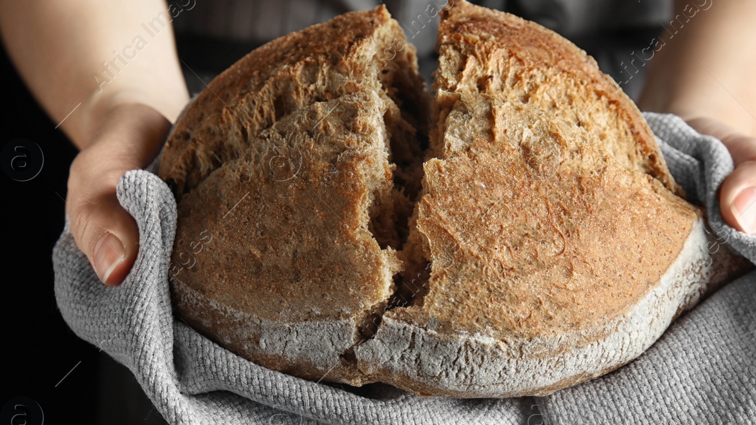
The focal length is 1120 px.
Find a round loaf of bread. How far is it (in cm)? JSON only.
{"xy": [432, 209], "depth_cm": 44.2}
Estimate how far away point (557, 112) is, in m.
0.467
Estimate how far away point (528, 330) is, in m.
0.435
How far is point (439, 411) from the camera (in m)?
0.471
